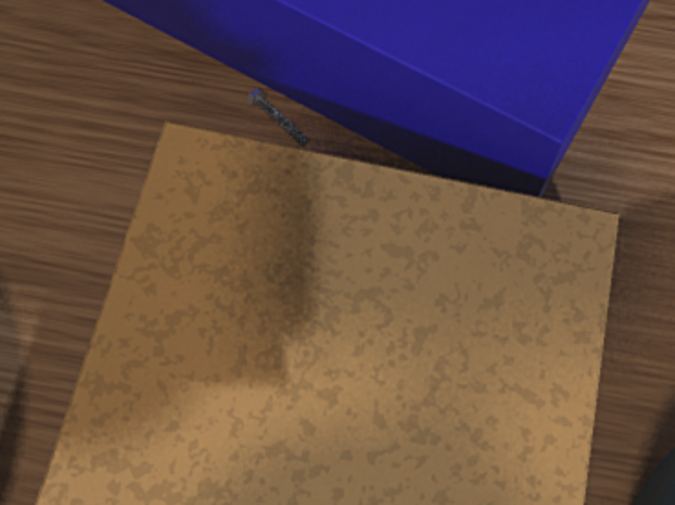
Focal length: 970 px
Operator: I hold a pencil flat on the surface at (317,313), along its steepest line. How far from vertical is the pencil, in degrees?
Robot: 90°.
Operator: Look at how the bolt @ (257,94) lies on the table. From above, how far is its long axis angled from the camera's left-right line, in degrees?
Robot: 46°.
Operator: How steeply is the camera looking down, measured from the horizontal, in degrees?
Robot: 69°.
